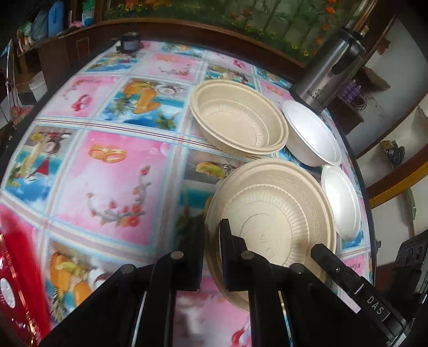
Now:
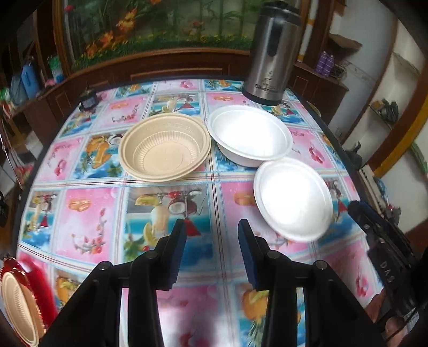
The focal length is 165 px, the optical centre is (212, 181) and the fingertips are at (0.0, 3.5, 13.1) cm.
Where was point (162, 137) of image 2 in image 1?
[226, 106]
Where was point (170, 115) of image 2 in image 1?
[244, 88]
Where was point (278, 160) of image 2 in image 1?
[333, 167]
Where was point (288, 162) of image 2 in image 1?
[338, 171]
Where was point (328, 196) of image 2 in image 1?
[358, 210]
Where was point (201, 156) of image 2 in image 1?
[279, 140]
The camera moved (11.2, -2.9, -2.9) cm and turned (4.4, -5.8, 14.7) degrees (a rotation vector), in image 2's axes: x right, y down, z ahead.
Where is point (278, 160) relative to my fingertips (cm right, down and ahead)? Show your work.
Match in image 1: (333, 167)
Lens distortion: too large to triangulate
Estimated depth: about 22.6 cm
Right of the camera: about 9.7 cm
Down from the camera: about -3.0 cm
From the fingertips = (right, down, depth) - fingertips = (9.7, -3.0, 22.6) - (0.0, 3.5, 13.1) = (9.7, -6.5, 9.5) cm
Would closing now pinch that exact spot? no
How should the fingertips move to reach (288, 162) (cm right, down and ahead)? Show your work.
Match in image 1: (338, 171)
Lens distortion: too large to triangulate
Estimated depth: about 23.2 cm
Right of the camera: about 11.7 cm
Down from the camera: about -2.9 cm
From the fingertips = (right, down, depth) - fingertips = (11.7, -2.9, 23.2) - (0.0, 3.5, 13.1) = (11.7, -6.4, 10.1) cm
Would closing now pinch that exact spot? no
